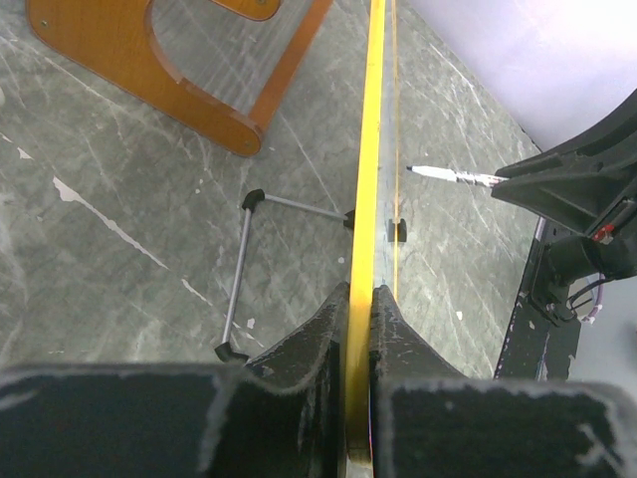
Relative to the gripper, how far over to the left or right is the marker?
0.081 metres to the right.
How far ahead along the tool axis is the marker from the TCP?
Approximately 0.174 metres.
